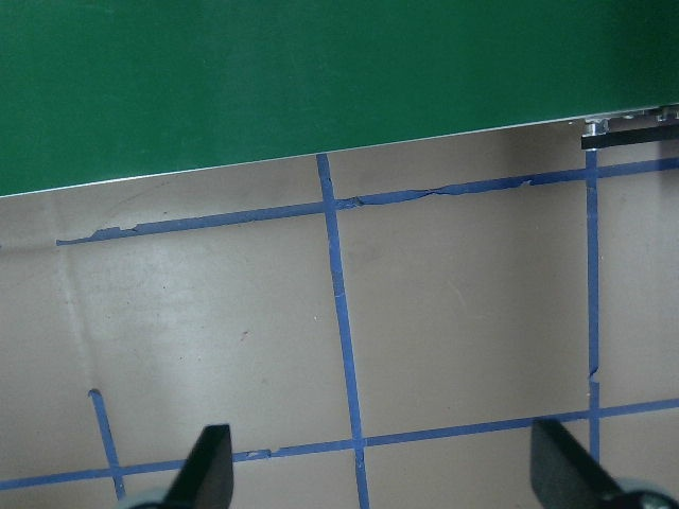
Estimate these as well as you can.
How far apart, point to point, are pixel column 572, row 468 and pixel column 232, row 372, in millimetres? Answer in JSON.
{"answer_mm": 398}
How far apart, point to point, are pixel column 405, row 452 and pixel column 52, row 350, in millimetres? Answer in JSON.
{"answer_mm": 358}
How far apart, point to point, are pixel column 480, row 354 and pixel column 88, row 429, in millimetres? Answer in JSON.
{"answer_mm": 392}
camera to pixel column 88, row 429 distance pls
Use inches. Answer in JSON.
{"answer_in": 19}
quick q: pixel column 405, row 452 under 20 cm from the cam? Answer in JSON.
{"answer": false}
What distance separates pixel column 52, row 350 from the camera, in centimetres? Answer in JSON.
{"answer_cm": 47}
